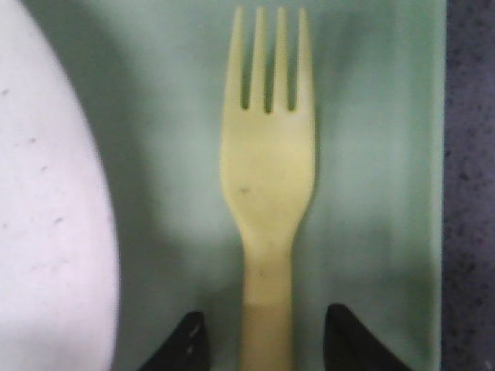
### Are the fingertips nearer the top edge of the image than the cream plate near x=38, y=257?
nope

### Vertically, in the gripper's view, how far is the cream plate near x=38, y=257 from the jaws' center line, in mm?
up 20 millimeters

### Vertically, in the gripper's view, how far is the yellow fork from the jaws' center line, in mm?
up 46 millimeters

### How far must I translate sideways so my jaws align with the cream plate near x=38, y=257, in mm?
left 59 millimeters

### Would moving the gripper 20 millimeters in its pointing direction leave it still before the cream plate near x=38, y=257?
nope

